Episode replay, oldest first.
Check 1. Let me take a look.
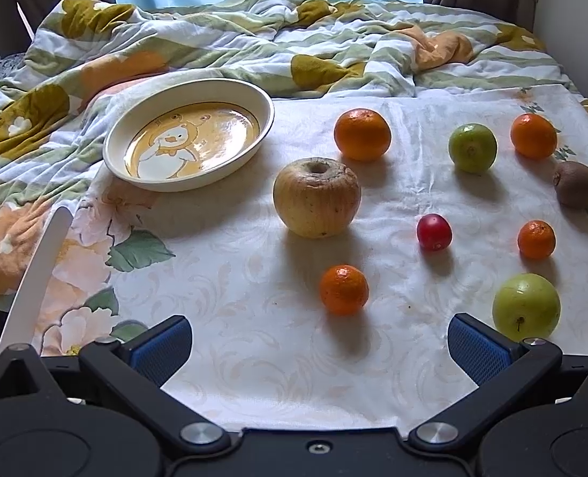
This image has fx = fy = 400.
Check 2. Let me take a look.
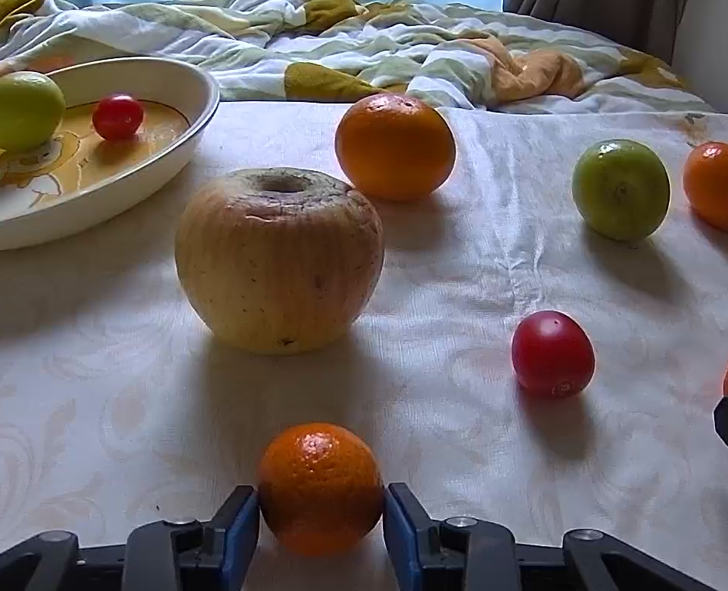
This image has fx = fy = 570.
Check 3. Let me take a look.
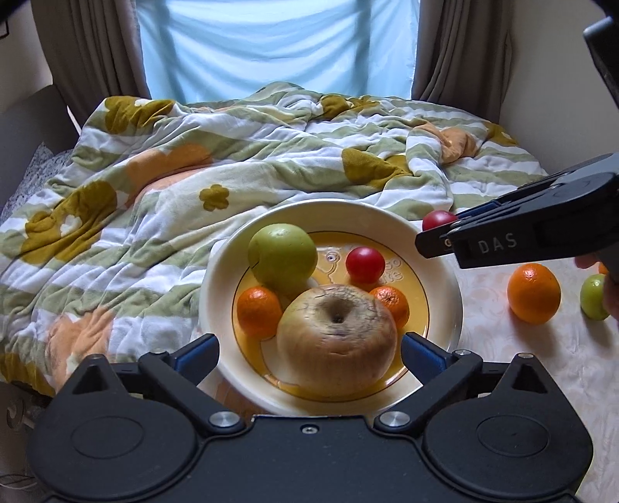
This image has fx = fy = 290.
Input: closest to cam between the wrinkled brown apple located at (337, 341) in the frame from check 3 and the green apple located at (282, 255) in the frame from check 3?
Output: the wrinkled brown apple
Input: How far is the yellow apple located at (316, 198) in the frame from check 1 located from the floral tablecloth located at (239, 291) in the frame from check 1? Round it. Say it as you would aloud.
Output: four inches
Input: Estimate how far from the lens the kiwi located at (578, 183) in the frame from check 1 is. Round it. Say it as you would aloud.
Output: thirteen inches
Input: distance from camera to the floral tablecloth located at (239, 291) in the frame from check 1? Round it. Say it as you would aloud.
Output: twelve inches
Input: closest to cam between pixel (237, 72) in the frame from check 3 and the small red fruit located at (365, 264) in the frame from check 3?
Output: the small red fruit located at (365, 264) in the frame from check 3
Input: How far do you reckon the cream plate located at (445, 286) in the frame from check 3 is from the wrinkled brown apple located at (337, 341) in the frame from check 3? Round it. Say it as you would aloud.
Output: four inches
